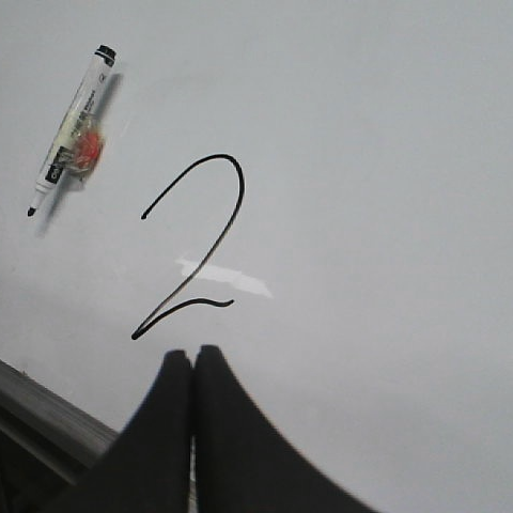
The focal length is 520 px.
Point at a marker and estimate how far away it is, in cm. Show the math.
Location: (60, 155)
Endpoints: (42, 201), (108, 48)
Size in the image = √((108 - 42)² + (201 - 48)²) = 167 px
Actual size ≈ 12.3 cm
Distance = focal length · actual size / size in the image = 520 · 12.3 / 167 = 38.3 cm
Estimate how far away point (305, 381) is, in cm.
27.0
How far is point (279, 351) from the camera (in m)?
0.282
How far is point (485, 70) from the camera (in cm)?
25.6
